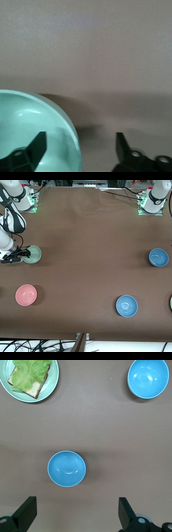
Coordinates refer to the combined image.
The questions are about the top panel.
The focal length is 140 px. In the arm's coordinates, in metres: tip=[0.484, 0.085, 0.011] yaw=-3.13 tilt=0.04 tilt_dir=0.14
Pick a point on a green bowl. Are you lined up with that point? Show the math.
Green bowl: pixel (11, 118)
Spot straight below the gripper: (82, 137)
Gap right in the image ~ -0.089 m
Gap up in the image ~ 0.019 m
Image right, in the arm's axes = (cos(yaw), sin(yaw)) = (cos(-3.13), sin(-3.13)) = (-1.000, -0.012)
Image up, in the arm's axes = (-sin(yaw), cos(yaw)) = (0.012, -1.000)
Move = gap right * image right + gap up * image up = -0.089 * (-1.000, -0.012) + 0.019 * (0.012, -1.000) = (0.089, -0.018) m
New position = tip + move = (0.484, 0.085) + (0.089, -0.018) = (0.573, 0.067) m
Length of the move = sqrt(0.089**2 + (-0.018)**2) = 0.091 m
Lined up (within 0.02 m)? 0.091 >= 0.02, so no
